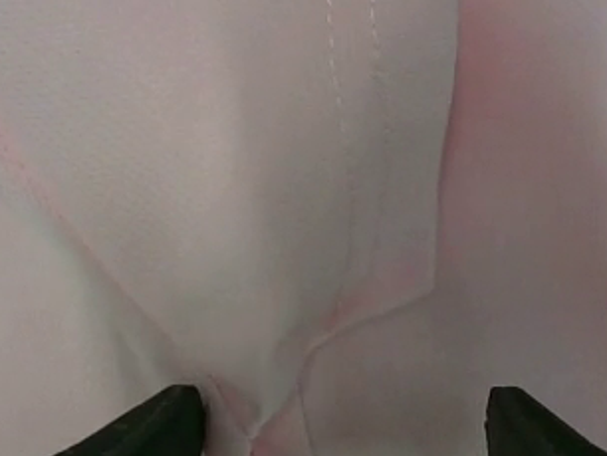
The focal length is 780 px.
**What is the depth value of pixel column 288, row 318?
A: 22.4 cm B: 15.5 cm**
B

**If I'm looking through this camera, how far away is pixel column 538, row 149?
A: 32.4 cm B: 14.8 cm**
B

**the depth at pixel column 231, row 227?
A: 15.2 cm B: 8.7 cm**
A

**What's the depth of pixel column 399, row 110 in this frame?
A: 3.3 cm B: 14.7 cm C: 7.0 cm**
B

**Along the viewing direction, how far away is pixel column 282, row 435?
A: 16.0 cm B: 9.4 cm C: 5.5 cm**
A

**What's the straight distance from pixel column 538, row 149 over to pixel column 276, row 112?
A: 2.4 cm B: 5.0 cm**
B

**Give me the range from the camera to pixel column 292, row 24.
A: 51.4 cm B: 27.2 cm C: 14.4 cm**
C

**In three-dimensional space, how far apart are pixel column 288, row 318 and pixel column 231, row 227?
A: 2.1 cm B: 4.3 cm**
A

